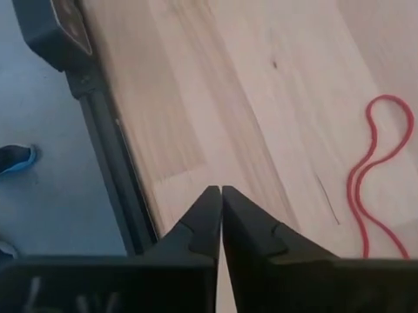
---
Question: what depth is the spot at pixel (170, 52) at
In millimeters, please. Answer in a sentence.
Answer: The z-distance from the camera to the spot at pixel (170, 52) is 226 mm.

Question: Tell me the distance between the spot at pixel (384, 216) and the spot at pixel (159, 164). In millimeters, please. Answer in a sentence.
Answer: The distance of the spot at pixel (384, 216) from the spot at pixel (159, 164) is about 165 mm.

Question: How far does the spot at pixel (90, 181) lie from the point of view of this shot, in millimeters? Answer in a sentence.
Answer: From the look of it, the spot at pixel (90, 181) is 213 mm from the camera.

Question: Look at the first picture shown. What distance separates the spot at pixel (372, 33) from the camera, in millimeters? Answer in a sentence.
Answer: The estimated depth of the spot at pixel (372, 33) from the camera is 225 mm.

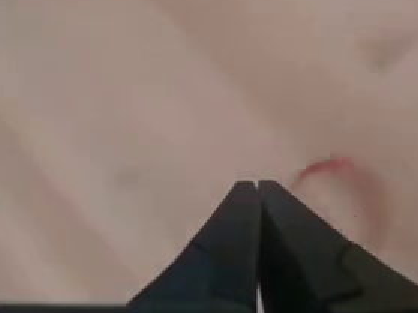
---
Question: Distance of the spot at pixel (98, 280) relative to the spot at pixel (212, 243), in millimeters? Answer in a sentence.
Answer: distance from the spot at pixel (212, 243) to the spot at pixel (98, 280) is roughly 174 mm

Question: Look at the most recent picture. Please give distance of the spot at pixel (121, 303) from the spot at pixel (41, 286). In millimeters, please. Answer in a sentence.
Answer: The spot at pixel (121, 303) and the spot at pixel (41, 286) sit about 46 mm from each other.

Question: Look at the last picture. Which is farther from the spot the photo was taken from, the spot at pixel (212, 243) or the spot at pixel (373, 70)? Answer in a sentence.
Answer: Of the spot at pixel (212, 243) and the spot at pixel (373, 70), the more remote from the camera is the spot at pixel (373, 70).

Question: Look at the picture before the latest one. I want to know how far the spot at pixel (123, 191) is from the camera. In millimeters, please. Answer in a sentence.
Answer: The spot at pixel (123, 191) lies at roughly 209 mm from the camera.

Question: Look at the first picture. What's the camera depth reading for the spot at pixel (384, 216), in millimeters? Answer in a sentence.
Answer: The spot at pixel (384, 216) sits 207 mm from the camera.

